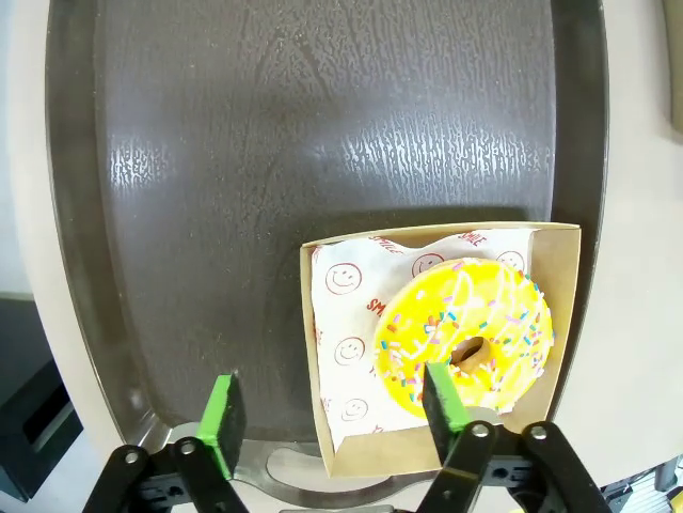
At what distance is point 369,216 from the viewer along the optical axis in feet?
0.623

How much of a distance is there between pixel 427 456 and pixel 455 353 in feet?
0.246

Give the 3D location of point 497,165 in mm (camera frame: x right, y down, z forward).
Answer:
(79, -48, 180)

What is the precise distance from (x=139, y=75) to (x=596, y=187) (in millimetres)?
241

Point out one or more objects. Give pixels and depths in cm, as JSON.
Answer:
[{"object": "yellow sprinkled donut", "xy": [465, 338], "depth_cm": 17.3}]

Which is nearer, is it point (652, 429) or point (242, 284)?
point (242, 284)

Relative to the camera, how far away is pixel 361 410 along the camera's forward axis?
205mm

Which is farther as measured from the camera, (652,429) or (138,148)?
(652,429)

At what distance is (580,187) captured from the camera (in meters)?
0.169

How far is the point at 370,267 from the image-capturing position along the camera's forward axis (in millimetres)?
177

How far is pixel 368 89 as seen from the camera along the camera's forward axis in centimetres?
17.0

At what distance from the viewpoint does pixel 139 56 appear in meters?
0.165

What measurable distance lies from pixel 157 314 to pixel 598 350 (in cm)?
28.9

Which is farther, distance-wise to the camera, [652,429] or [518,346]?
[652,429]

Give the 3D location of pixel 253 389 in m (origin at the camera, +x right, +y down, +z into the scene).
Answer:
(-0.054, 0.079, 0.226)

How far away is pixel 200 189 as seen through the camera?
0.187 metres

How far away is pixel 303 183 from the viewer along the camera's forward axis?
0.185 m

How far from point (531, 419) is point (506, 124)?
17.1 centimetres
